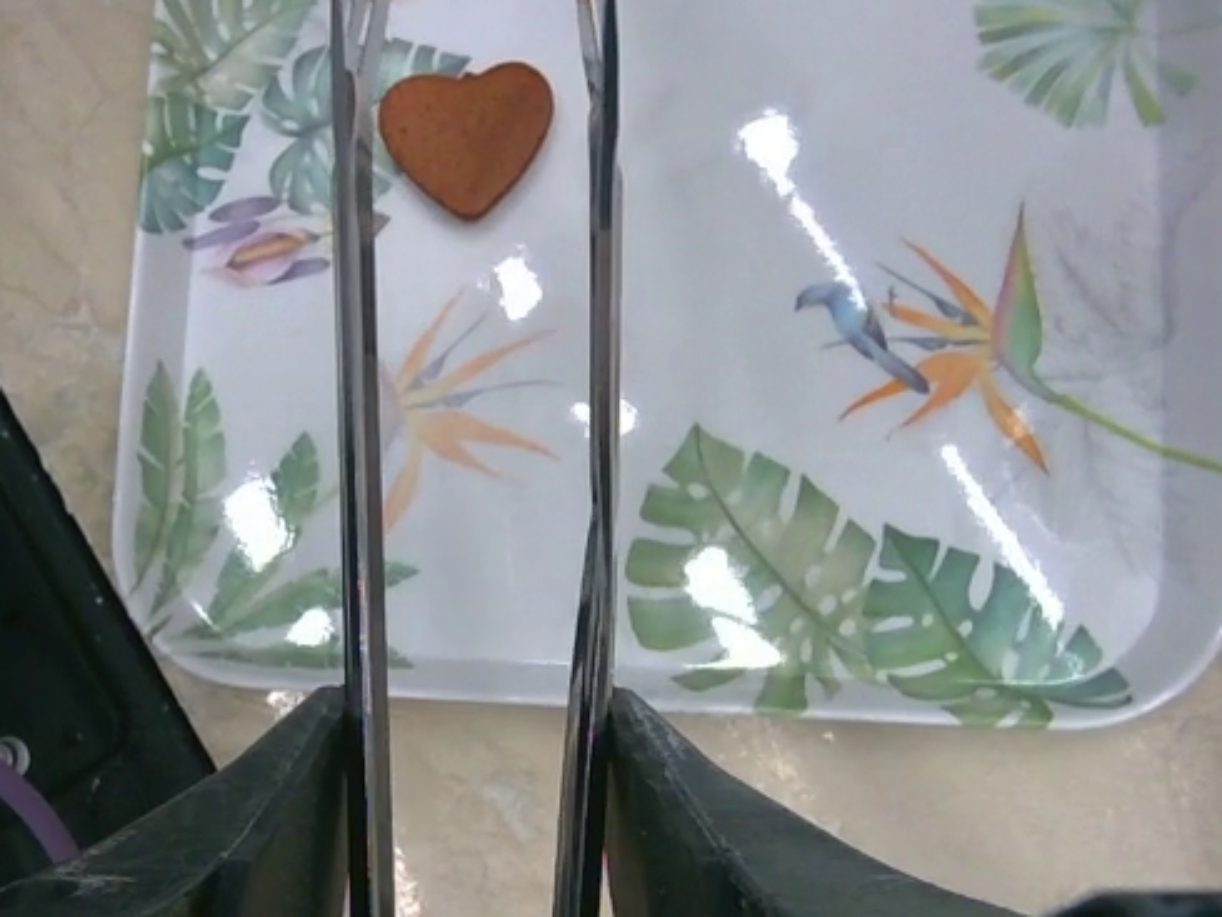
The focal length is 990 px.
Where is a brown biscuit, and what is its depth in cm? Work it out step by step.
Pixel: (463, 138)
Opposite edges: (411, 179), (524, 66)
Size in the image = sqrt((524 - 411)^2 + (179 - 66)^2) = 160 px
Real size: about 4.7 cm
Distance from the camera = focal length * real size / size in the image = 990 * 4.7 / 160 = 29.1 cm
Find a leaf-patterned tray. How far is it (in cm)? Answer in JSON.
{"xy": [930, 271], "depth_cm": 27.8}
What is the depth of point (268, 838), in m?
0.089
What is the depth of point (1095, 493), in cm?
26.9
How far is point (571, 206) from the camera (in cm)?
29.0
